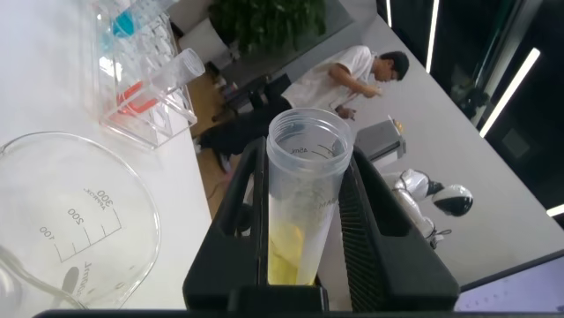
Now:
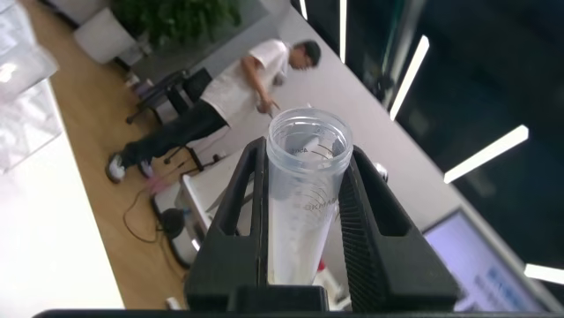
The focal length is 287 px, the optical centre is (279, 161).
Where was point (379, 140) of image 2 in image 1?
[464, 160]
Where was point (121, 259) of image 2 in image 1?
hidden
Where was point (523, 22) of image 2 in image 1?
out of view
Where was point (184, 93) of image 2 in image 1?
[264, 96]
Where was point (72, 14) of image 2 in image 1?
[179, 24]
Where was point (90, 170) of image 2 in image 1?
hidden
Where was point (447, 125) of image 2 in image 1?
[555, 151]
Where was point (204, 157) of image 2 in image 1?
hidden
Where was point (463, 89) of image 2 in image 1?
out of view
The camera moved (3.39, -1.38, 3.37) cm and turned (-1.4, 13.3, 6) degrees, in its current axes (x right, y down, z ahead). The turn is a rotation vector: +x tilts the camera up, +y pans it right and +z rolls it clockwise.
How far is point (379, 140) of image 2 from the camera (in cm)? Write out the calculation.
In image 1: (464, 160)
Lens distortion: small
Without the rotation = (464, 160) rotated by (1.4, -13.3, -6) degrees = (380, 139)
Shift in x = 380 - 379 = 1 px, too small to triangulate
Depth by eye ~ 305.1 cm
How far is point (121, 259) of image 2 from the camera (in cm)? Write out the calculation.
In image 1: hidden, so can't triangulate
Depth by eye ~ 139.7 cm
